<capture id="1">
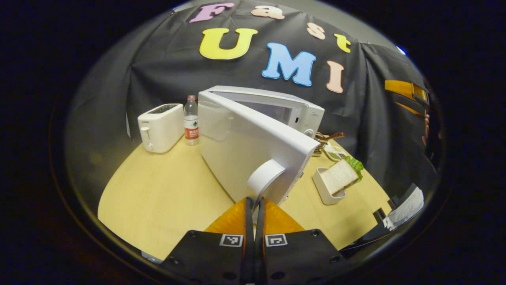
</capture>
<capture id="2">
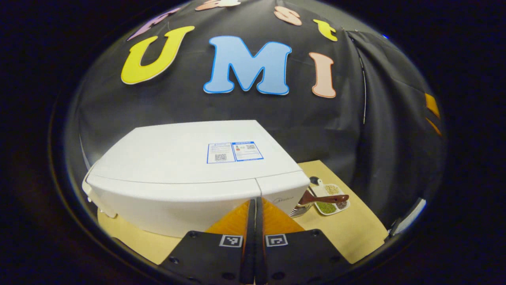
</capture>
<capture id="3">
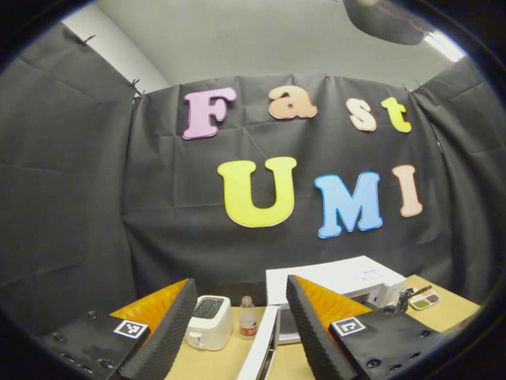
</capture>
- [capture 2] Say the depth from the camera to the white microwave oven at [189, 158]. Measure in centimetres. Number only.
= 18.4
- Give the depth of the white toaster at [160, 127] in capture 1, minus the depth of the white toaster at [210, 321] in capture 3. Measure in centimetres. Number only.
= -6.2
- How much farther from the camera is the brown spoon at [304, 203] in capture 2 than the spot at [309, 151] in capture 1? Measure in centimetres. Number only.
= 18.8
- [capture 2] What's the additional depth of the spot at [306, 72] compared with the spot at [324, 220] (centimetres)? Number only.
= 14.6
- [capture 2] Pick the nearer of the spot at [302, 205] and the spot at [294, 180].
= spot at [294, 180]
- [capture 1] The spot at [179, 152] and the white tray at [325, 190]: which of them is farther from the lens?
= spot at [179, 152]
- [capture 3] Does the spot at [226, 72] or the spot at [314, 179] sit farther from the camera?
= spot at [226, 72]
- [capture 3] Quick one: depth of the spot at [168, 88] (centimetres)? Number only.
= 93.3
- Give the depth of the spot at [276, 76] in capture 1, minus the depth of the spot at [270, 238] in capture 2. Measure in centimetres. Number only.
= 62.3
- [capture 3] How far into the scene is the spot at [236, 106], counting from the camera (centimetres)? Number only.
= 90.7
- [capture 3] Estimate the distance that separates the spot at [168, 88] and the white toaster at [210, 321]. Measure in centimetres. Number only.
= 131.7
